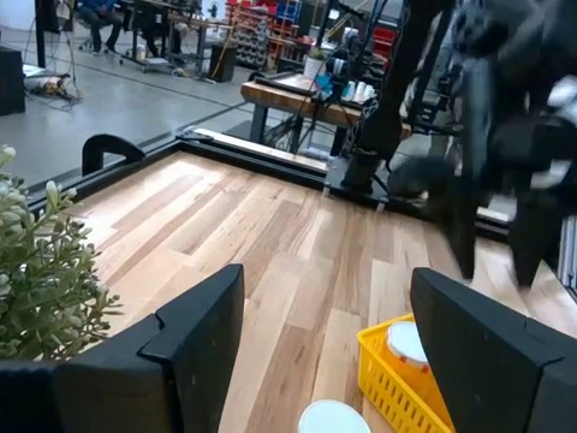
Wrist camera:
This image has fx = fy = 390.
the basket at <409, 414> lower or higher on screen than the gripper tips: lower
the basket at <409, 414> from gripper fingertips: 24 centimetres
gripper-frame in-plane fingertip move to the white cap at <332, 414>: 1 centimetre right / 14 centimetres down
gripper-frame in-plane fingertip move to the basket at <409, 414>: 7 centimetres right; 18 centimetres down
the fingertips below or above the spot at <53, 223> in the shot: below
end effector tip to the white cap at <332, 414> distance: 17 centimetres
